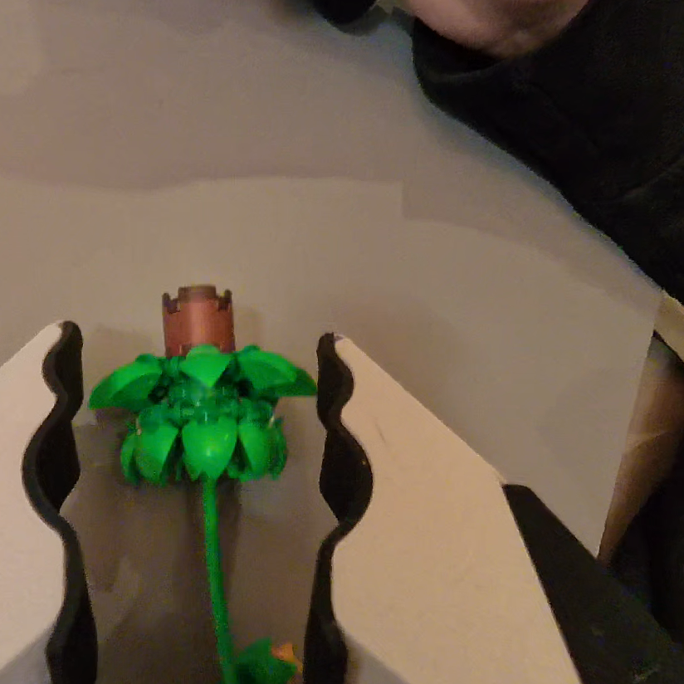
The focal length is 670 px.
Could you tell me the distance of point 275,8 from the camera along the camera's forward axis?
0.817 ft

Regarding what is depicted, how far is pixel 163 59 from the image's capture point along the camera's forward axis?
0.693 feet

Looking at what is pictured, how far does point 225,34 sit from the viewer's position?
231 mm

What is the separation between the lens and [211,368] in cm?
13.0
